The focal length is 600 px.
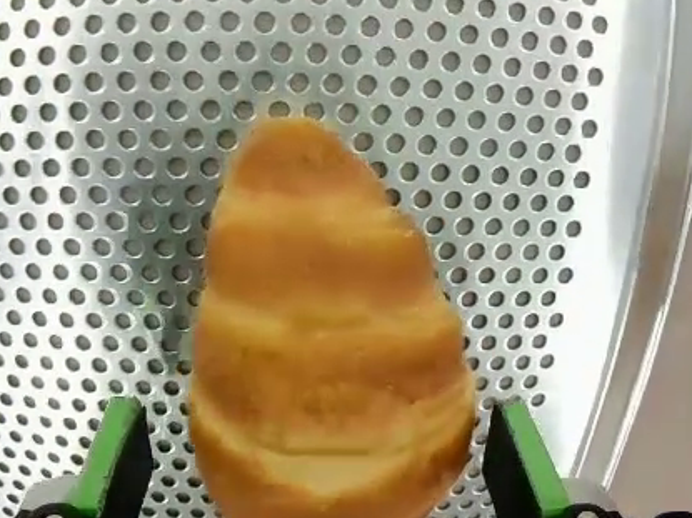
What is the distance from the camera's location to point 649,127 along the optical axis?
0.150 metres

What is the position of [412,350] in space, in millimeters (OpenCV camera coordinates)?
(13, 18, 119)

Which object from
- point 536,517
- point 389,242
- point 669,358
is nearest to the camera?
point 536,517

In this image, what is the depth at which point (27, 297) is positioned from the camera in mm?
149

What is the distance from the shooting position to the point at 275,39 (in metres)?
0.133

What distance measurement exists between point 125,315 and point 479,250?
0.096 metres

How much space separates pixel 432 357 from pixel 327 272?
0.095 ft

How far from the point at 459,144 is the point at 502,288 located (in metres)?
0.042

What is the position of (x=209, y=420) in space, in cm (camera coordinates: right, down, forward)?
(-2.9, 3.4, 12.2)

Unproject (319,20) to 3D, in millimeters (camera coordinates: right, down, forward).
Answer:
(-6, -55, 132)

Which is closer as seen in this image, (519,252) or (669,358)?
(519,252)

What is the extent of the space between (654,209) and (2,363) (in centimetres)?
19.3

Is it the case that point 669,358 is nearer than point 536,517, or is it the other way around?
point 536,517

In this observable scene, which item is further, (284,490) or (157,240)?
(157,240)

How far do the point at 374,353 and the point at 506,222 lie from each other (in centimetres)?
6.0

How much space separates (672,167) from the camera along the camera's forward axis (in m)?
0.150

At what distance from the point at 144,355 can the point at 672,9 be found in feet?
0.568

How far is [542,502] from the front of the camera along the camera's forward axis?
9.9cm

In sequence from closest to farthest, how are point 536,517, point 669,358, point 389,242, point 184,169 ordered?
point 536,517, point 389,242, point 184,169, point 669,358

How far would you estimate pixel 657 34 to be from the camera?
141mm

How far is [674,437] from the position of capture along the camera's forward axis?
0.195m

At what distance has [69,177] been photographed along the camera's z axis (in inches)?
5.42

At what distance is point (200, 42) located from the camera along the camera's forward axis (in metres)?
0.131
